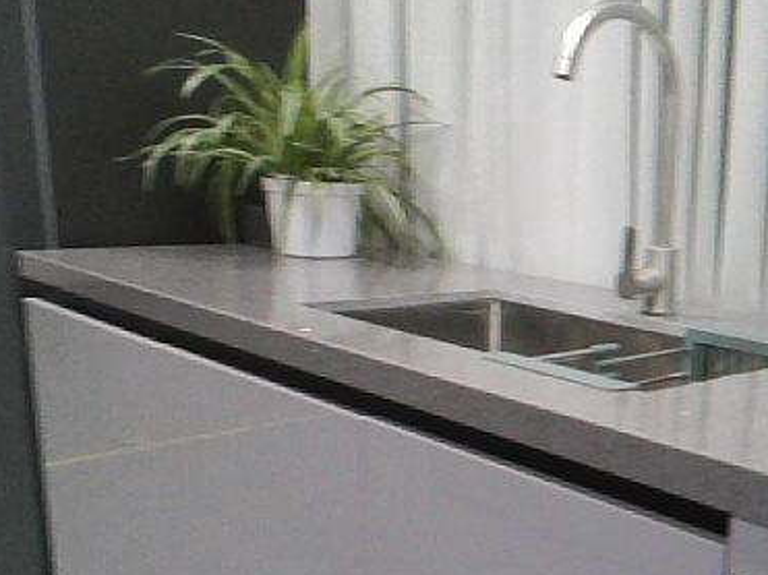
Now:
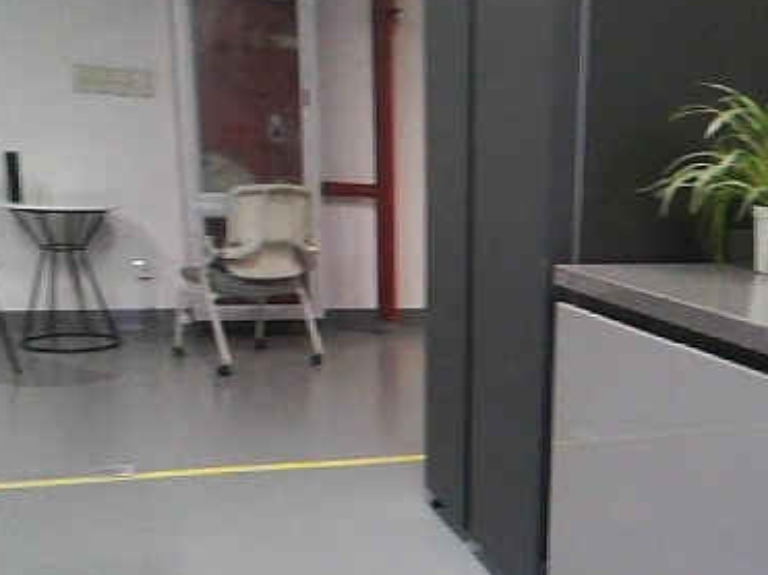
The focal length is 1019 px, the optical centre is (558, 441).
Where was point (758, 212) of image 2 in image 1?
[267, 184]
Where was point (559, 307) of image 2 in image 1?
[28, 303]
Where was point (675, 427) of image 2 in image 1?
[171, 443]
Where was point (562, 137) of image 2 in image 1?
[8, 93]
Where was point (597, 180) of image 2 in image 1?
[65, 147]
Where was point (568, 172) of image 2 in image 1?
[23, 137]
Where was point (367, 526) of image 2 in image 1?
out of view
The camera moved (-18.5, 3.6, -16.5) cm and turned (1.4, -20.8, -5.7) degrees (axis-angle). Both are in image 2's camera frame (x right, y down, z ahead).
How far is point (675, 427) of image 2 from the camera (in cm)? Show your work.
Match in image 1: (171, 443)
Lens distortion: small
With the camera's turn undone = (171, 443) rotated by (-1.4, 20.8, 5.7) degrees = (558, 449)
Shift in x = 558 - 675 = -117 px
Pixels from centre = 558 - 558 = 0 px
Depth = (focal length * move right - pixels from centre * move ahead) / shift = (1019 * (-18.5) - 0 * (-16.5)) / (-117) = (-18851.5 - 0) / (-117) = -18851.5 / (-117) = 161.1 cm
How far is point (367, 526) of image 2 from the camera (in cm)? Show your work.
Match in image 1: out of view, so can't triangulate
Depth by eye: about 282.2 cm
